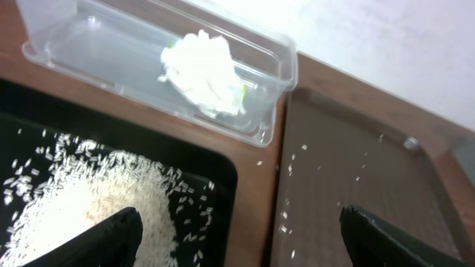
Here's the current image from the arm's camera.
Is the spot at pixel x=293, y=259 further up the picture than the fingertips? No.
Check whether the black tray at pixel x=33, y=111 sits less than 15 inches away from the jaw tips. Yes.
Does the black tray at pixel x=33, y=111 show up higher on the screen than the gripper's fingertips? Yes.
